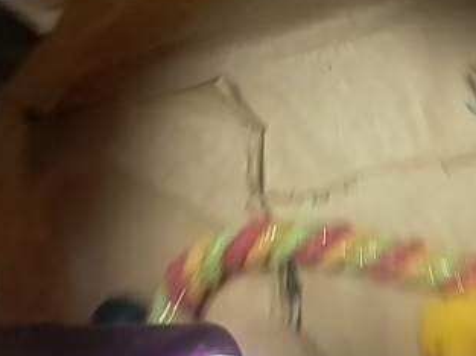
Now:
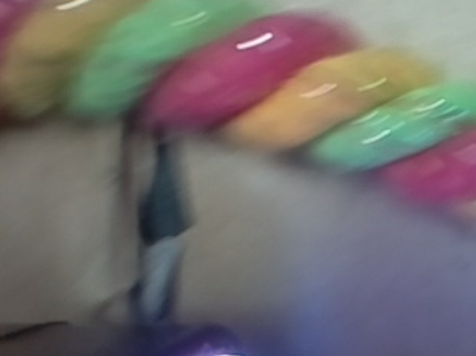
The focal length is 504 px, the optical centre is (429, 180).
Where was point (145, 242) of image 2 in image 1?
[292, 298]
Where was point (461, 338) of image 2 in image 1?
[407, 305]
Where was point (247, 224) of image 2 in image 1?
[325, 283]
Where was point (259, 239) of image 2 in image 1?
[330, 288]
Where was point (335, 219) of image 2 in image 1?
[354, 274]
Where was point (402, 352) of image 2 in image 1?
[388, 315]
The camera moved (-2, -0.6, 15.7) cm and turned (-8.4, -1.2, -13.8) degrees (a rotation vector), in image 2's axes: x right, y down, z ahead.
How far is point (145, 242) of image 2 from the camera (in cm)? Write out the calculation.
Match in image 1: (292, 298)
Lens distortion: too large to triangulate
Depth ≈ 7.8 cm
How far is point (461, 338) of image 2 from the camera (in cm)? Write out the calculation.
Match in image 1: (407, 305)
Lens distortion: small
Corrected for the turn = (407, 305) rotated by (8.4, 1.2, 13.8) degrees = (398, 222)
Shift in y = 222 − 338 = -116 px
Pixels from centre = 222 − 180 = 42 px
Depth = (focal length × move down − pixels from centre × move ahead) ÷ shift = (504 × (-0.6) − 42 × 15.7) ÷ (-116) = (-302.4 − 659.4) ÷ (-116) = -961.8 ÷ (-116) = 8.3 cm
